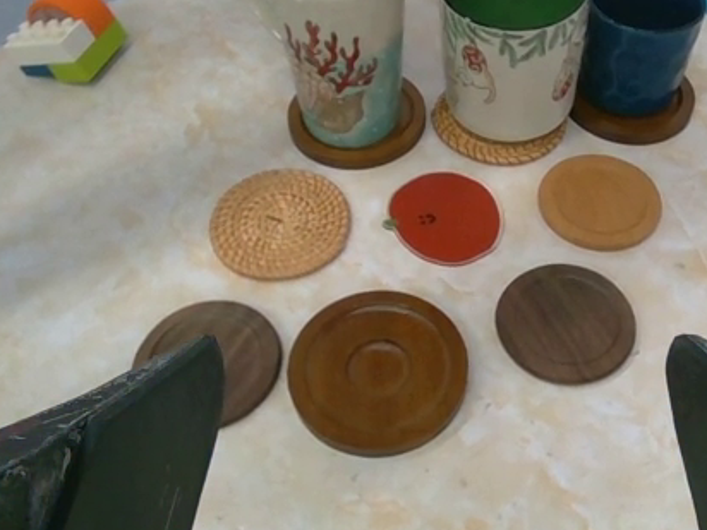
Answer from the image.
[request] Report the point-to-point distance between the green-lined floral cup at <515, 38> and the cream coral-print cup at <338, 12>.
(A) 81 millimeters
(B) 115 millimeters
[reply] B
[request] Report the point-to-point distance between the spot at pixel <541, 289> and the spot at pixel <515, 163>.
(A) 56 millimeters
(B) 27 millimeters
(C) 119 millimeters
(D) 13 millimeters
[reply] C
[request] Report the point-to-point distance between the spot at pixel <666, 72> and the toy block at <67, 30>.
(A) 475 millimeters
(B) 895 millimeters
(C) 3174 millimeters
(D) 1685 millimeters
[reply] A
